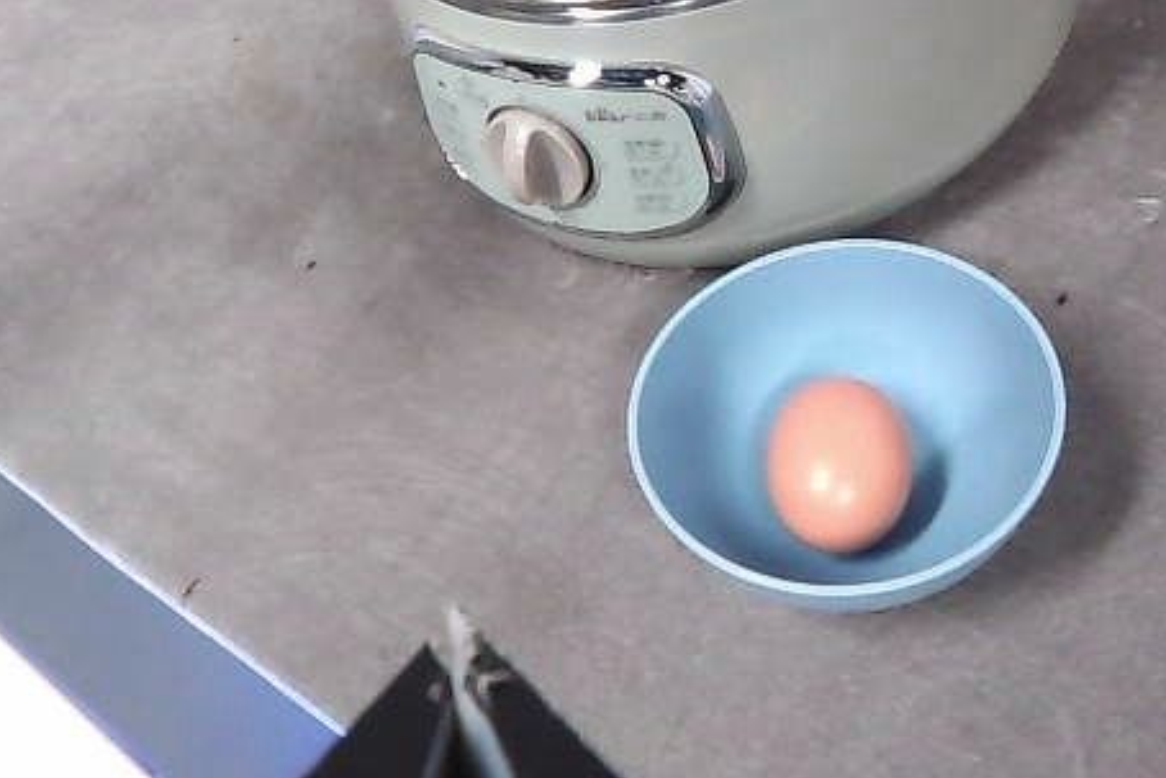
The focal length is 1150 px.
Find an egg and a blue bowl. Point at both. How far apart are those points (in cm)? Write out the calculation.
Egg: at (841, 448), depth ≈ 34.7 cm
Blue bowl: at (905, 319), depth ≈ 37.2 cm
Difference across the image ≈ 5.0 cm
Depth difference = 37.2 - 34.7 = 2.5 cm
Straight-line distance = √(difference across the image² + depth difference²) = √(5.0² + 2.5²) = 5.6 cm
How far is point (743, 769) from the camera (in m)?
0.347
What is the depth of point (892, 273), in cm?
36.4
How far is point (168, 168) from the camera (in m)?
0.583
